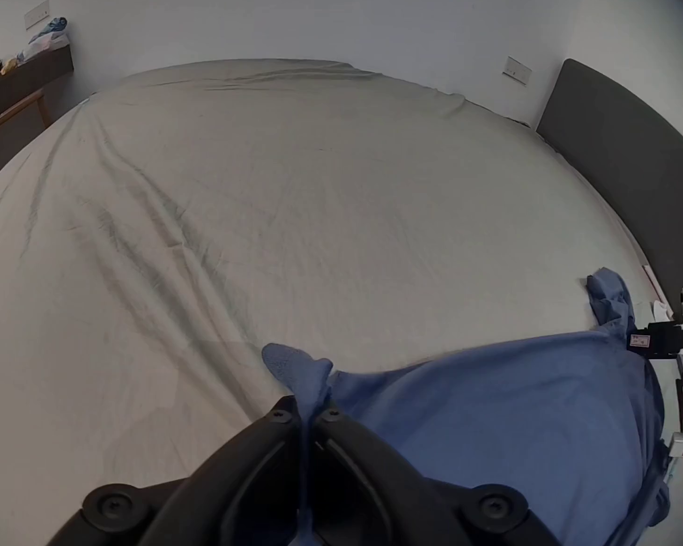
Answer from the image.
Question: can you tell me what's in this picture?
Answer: it's a wide-angle view of a bed with a light sheet and a dark headboard, where a black gripper in front holds one end of a blue cloth and another black device is at the cloth's far end on the right.

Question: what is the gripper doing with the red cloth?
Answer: the cloth is actually blue, and the gripper is pinching one end of it.

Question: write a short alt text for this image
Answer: a black gripper holds a piece of blue fabric over a bed with a pale, wrinkled sheet.

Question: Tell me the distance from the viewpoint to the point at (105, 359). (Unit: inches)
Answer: 5.1 in

